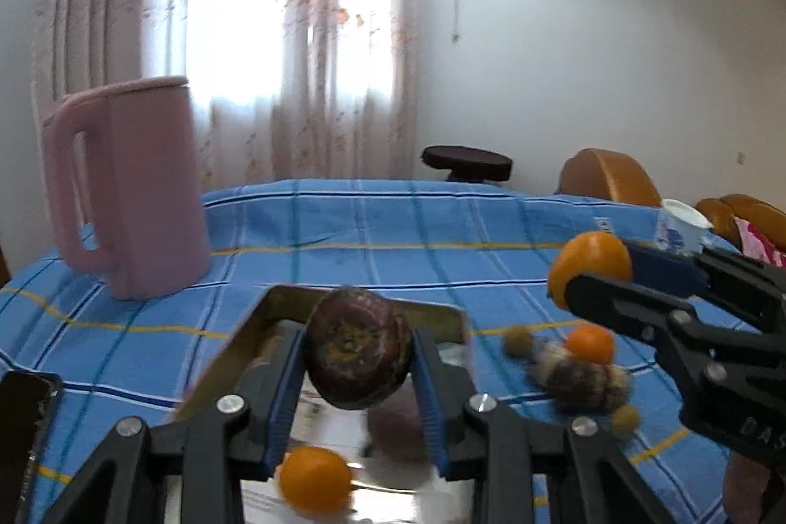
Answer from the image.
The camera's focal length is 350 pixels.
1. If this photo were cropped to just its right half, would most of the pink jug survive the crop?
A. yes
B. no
B. no
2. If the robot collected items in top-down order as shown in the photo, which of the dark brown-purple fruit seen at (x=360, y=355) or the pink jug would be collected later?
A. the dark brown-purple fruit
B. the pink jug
A. the dark brown-purple fruit
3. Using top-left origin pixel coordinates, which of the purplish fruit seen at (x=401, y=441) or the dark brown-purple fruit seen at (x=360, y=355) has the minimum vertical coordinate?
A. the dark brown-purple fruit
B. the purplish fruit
A. the dark brown-purple fruit
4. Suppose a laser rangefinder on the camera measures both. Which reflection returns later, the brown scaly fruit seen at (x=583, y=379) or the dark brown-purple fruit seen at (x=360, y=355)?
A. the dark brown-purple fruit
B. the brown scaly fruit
B. the brown scaly fruit
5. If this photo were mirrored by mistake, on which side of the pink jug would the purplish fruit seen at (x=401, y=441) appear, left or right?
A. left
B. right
A. left
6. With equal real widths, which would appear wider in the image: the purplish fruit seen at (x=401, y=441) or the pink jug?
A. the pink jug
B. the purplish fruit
B. the purplish fruit
